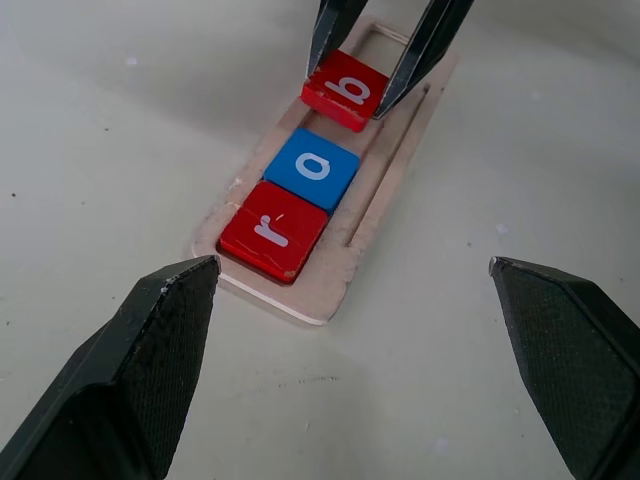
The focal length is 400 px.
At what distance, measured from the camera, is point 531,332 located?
8.4 cm

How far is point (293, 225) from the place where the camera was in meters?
0.148

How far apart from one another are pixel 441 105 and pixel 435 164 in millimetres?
38

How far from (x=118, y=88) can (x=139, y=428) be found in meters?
0.165

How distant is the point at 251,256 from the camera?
5.55 inches

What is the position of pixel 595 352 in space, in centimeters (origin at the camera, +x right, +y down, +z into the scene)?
(4.6, 1.9, 6.5)

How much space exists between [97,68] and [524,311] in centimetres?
20.0

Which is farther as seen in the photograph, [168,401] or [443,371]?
[443,371]

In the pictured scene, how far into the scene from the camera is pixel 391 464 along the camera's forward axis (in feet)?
0.411

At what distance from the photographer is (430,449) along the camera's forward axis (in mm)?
129

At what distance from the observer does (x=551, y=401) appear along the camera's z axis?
0.251ft

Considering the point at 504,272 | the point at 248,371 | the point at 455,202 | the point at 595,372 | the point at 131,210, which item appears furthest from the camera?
the point at 455,202

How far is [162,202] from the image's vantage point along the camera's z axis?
15.6cm

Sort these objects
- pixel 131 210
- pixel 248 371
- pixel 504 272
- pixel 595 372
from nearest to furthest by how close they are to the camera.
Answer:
pixel 595 372 < pixel 504 272 < pixel 248 371 < pixel 131 210

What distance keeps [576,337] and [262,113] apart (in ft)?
0.509

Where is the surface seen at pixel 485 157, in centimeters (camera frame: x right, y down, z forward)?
(8.0, -4.0, 18.9)

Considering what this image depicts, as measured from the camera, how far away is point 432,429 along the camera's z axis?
13.2 centimetres

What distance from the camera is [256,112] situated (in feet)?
0.602

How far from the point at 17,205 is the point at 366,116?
0.141 meters

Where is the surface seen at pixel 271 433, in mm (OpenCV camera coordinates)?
(-15, 61, 124)

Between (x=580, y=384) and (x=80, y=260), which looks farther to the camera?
(x=80, y=260)

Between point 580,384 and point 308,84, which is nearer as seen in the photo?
point 580,384
